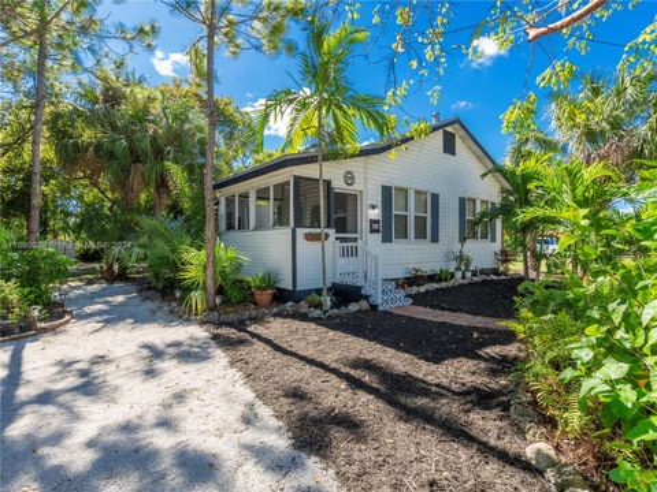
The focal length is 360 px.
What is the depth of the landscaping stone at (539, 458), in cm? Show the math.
Endpoints: (530, 444), (545, 471)
Physical size: about 20.5 cm
Size in the image = sqrt((545 - 530)^2 + (471 - 444)^2) = 31 px
Distance from the camera = focal length * physical size / size in the image = 360 * 20.5 / 31 = 238.1 cm
